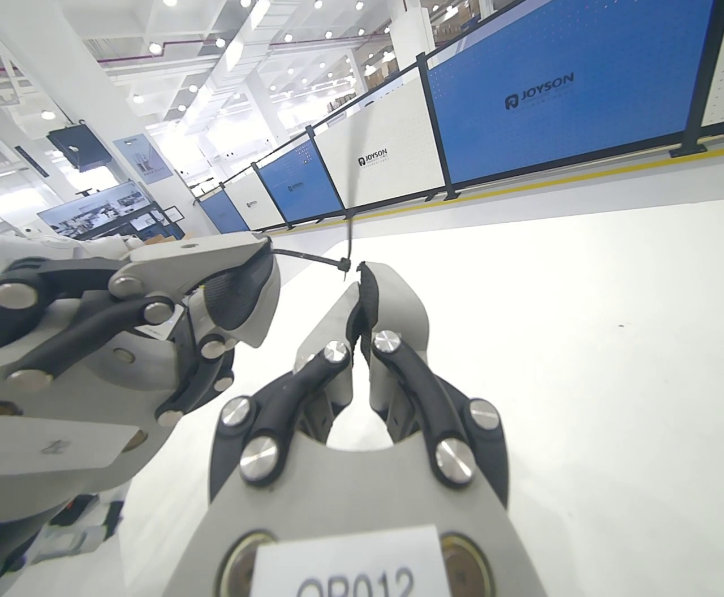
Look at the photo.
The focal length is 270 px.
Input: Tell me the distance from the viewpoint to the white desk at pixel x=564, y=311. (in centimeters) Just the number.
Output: 24.8
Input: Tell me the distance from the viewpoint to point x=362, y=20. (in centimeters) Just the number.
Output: 638.6
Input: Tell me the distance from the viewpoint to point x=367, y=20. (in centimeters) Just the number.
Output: 642.4
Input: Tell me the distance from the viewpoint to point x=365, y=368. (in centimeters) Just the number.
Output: 29.0
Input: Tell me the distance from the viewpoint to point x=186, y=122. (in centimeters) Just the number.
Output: 558.0
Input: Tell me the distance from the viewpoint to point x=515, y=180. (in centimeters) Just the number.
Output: 201.5
